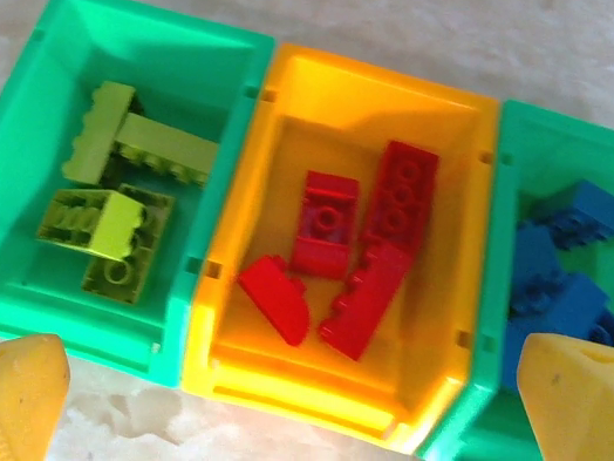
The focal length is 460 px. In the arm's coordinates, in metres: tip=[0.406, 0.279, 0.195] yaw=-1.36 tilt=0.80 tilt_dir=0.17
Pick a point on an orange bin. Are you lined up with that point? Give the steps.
Orange bin: at (329, 112)
Where the gripper would land if lowered vertically: (279, 354)
Error right in the image ≈ 0.029 m
Error up in the image ≈ 0.137 m
Image right, in the arm's axes = (cos(yaw), sin(yaw)) = (cos(-1.36), sin(-1.36)) = (0.209, -0.978)
Image up, in the arm's axes = (-sin(yaw), cos(yaw)) = (0.978, 0.209)
Move = error right × image right + error up × image up = 0.029 × (0.209, -0.978) + 0.137 × (0.978, 0.209) = (0.140, 0.000) m
Goal = tip + move = (0.406, 0.279) + (0.140, 0.000) = (0.546, 0.279) m
Length of the move = √(0.140² + 0.000²) = 0.140 m
Lined up (within 0.02 m)? 0.140 ≥ 0.02, so no
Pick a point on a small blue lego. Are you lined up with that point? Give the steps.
Small blue lego: at (581, 215)
Where the gripper would land if lowered vertically: (279, 354)
Error right in the image ≈ 0.168 m
Error up in the image ≈ 0.071 m
Image right, in the arm's axes = (cos(yaw), sin(yaw)) = (cos(-1.36), sin(-1.36)) = (0.209, -0.978)
Image up, in the arm's axes = (-sin(yaw), cos(yaw)) = (0.978, 0.209)
Move = error right × image right + error up × image up = 0.168 × (0.209, -0.978) + 0.071 × (0.978, 0.209) = (0.105, -0.149) m
Goal = tip + move = (0.406, 0.279) + (0.105, -0.149) = (0.511, 0.130) m
Length of the move = √(0.105² + (-0.149)²) = 0.182 m
Lined up (within 0.02 m)? 0.182 ≥ 0.02, so no
